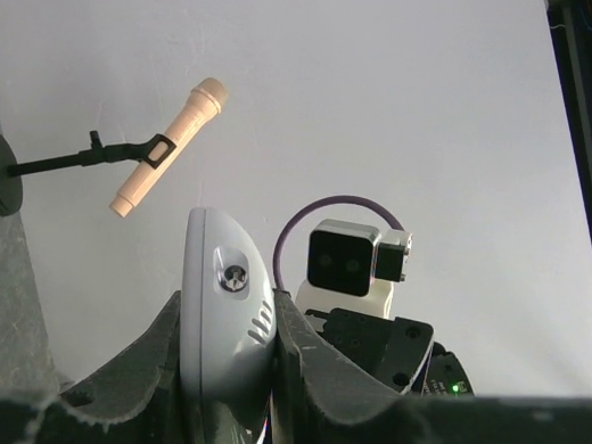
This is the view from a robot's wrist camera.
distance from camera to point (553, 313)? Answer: 90.6 centimeters
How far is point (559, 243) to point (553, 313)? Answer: 12.4 centimeters
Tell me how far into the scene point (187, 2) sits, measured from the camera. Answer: 79.9 centimeters
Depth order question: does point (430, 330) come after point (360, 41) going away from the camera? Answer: no
